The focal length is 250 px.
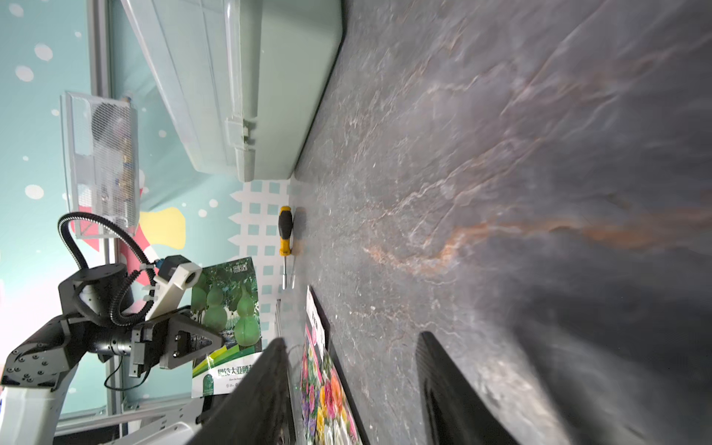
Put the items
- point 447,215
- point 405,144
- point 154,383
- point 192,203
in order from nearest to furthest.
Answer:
point 447,215 → point 405,144 → point 192,203 → point 154,383

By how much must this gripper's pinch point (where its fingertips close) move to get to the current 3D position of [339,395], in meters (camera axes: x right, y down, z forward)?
(-0.011, 0.112, 0.146)

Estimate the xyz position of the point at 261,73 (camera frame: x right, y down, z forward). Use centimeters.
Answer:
(-10.7, -16.1, 30.2)

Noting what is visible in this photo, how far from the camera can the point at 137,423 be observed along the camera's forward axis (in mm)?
729

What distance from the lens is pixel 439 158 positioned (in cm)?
13.0

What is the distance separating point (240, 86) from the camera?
1.021ft

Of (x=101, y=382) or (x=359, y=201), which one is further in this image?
(x=101, y=382)

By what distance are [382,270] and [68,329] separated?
46.8 cm

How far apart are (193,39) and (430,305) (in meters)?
0.355

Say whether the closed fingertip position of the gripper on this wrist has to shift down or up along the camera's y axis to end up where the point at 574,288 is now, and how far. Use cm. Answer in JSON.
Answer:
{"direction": "up", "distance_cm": 3.1}

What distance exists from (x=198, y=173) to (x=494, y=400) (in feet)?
2.430

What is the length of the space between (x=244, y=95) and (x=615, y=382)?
383 mm

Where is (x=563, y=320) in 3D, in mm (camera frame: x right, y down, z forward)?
(65, 29, 75)

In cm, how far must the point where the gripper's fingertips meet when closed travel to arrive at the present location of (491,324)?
5.6

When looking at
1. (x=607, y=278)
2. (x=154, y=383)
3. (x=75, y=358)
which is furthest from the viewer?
(x=154, y=383)

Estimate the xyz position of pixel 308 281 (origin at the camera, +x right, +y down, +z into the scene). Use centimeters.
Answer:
(-6.6, 9.7, 40.0)

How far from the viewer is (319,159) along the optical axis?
371 millimetres

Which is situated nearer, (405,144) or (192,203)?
(405,144)

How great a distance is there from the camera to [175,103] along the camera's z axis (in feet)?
1.180

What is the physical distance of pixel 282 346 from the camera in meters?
0.094

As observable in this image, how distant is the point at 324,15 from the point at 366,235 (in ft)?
0.753

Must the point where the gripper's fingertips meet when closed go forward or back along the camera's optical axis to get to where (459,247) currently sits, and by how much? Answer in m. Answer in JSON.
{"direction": "forward", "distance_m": 0.020}

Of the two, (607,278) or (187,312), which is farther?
(187,312)

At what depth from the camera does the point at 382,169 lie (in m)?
0.188

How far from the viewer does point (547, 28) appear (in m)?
0.083

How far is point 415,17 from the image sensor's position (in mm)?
157

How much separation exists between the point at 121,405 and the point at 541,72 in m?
1.103
